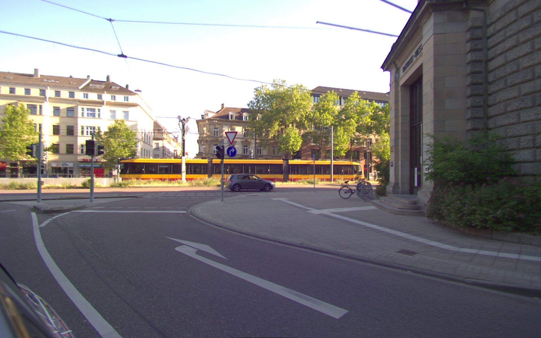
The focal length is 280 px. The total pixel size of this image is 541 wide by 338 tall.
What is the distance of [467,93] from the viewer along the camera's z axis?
8812mm

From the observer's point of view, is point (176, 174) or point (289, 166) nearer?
point (176, 174)

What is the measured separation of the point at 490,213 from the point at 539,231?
90 cm

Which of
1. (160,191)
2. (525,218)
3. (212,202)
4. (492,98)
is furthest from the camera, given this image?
(160,191)

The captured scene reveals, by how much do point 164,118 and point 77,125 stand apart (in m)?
34.7

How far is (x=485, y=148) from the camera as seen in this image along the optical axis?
6.87 metres

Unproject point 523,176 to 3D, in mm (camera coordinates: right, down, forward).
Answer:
(6804, 221, 7429)

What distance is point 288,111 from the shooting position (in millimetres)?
52664

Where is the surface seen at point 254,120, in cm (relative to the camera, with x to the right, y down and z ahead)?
(-276, -1100, 6651)

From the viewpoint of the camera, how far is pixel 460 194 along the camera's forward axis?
23.4 feet

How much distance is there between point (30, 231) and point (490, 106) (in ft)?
43.9

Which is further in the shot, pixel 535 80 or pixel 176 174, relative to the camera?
pixel 176 174

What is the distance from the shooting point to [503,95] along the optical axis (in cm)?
801

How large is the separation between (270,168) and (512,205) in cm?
3809

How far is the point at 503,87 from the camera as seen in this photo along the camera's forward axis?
804cm

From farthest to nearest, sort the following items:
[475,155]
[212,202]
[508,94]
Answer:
1. [212,202]
2. [508,94]
3. [475,155]

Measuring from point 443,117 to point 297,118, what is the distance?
47.8 meters

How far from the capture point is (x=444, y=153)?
327 inches

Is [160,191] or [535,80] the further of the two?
[160,191]

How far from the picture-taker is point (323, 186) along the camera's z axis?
104 ft

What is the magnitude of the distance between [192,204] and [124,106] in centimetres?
4941

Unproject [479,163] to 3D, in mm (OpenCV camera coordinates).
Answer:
(5671, -108, 7493)

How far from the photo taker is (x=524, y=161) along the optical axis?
24.5 feet
